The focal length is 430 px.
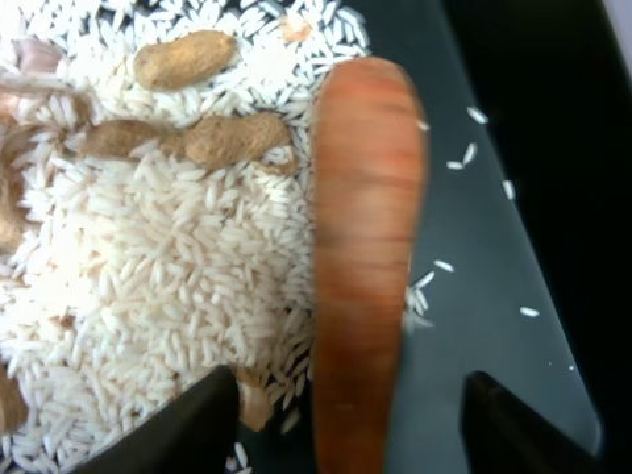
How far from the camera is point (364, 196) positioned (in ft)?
0.289

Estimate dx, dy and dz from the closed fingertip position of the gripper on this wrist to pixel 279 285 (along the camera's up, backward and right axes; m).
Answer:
(0.022, -0.018, -0.017)

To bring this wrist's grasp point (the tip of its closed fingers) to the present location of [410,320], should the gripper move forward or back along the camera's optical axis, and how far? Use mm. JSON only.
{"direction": "forward", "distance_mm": 26}

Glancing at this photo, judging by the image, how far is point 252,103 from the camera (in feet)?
0.373

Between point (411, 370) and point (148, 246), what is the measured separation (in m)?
0.078

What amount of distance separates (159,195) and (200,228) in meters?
0.012

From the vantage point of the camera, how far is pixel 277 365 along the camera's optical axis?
0.112 meters

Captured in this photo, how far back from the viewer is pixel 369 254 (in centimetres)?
9.0

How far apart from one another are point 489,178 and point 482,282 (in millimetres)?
31

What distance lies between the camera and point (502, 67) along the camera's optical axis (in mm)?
113

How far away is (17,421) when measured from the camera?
0.107 m

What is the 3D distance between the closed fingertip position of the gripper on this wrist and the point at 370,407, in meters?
0.011

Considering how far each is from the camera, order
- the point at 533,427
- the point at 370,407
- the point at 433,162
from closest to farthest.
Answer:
the point at 533,427 → the point at 370,407 → the point at 433,162

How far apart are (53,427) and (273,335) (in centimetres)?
5.7

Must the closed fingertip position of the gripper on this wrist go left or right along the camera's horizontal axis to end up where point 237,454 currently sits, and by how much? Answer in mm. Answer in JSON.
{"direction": "left", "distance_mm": 28}

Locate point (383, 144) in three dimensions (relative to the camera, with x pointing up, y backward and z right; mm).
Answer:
(19, -88, 14)

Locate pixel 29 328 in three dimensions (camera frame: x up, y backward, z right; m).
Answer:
(-0.021, -0.105, -0.067)

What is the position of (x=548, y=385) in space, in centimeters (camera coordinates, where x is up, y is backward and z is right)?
(-4.6, -12.7, 7.3)

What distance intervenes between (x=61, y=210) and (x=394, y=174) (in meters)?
0.076

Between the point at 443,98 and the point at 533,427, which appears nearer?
the point at 533,427

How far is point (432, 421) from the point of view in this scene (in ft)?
0.401

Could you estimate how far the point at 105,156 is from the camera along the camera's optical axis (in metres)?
0.103

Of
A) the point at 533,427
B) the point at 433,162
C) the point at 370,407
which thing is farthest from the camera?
the point at 433,162

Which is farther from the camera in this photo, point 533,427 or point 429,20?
point 429,20

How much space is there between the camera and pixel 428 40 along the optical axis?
0.395 ft

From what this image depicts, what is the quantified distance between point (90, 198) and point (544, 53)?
0.373 feet
